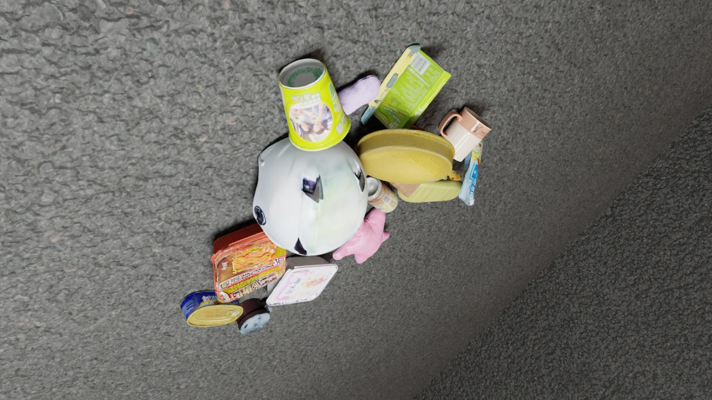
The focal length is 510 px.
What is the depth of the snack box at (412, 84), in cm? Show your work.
Edge pixels: (435, 62), (385, 126)
Physical size ≈ 15.9 cm
Size in pixels = √((435 - 385)² + (126 - 62)²) = 81 px
Distance = focal length × physical size / size in pixels = 510 × 15.9 / 81 = 100.1 cm
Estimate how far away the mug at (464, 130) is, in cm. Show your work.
Edge pixels: (487, 124), (454, 159)
Physical size ≈ 11.6 cm
Size in pixels = √((487 - 454)² + (159 - 124)²) = 48 px
Distance = focal length × physical size / size in pixels = 510 × 11.6 / 48 = 123.2 cm
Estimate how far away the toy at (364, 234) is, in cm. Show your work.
Edge pixels: (380, 210), (337, 260)
Physical size ≈ 17.0 cm
Size in pixels = √((380 - 337)² + (260 - 210)²) = 66 px
Distance = focal length × physical size / size in pixels = 510 × 17.0 / 66 = 131.4 cm
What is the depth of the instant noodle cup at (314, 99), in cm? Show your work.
Edge pixels: (289, 63), (328, 148)
Physical size ≈ 15.6 cm
Size in pixels = √((328 - 289)² + (148 - 63)²) = 94 px
Distance = focal length × physical size / size in pixels = 510 × 15.6 / 94 = 84.6 cm
